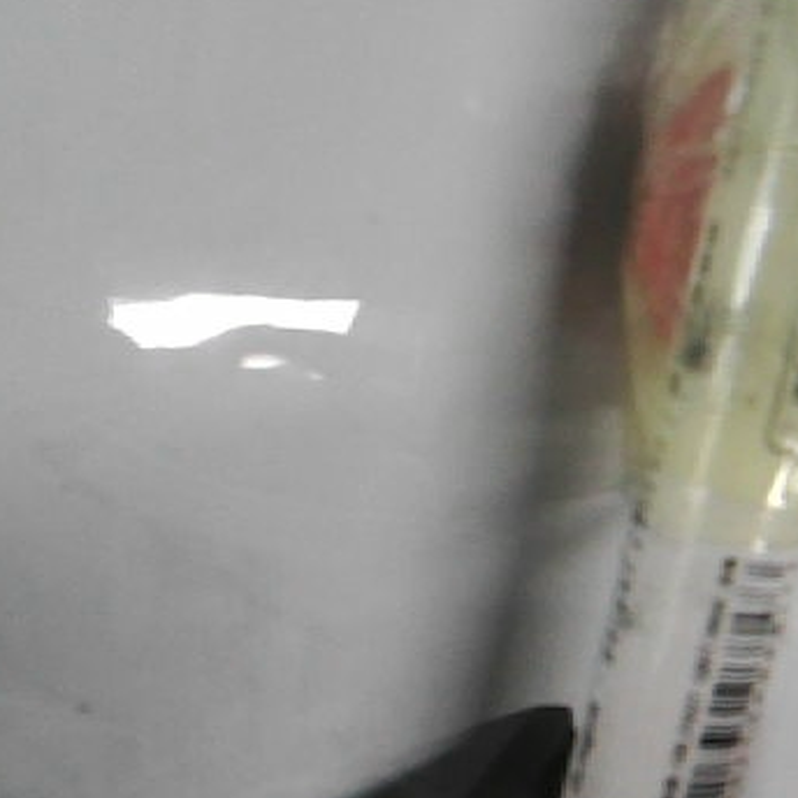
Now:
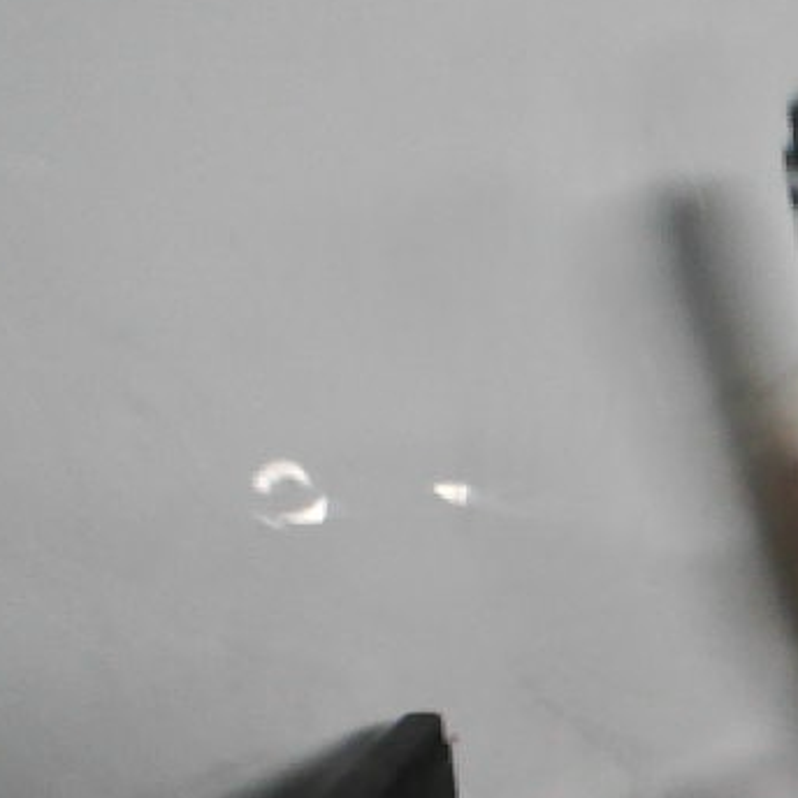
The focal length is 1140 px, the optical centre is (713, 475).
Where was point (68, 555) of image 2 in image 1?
out of view
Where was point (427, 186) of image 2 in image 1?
out of view
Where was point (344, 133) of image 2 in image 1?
out of view
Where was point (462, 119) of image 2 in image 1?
out of view
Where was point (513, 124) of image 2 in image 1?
out of view
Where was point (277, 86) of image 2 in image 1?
out of view
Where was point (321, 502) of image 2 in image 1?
out of view
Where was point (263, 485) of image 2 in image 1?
out of view
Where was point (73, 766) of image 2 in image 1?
out of view
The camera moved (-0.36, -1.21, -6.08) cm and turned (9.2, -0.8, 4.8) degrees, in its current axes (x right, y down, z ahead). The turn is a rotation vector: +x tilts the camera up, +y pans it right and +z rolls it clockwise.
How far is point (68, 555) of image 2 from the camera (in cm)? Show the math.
In image 1: out of view, so can't triangulate
Depth ≈ 11.2 cm
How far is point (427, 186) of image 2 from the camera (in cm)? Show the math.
In image 1: out of view, so can't triangulate
Depth ≈ 11.9 cm
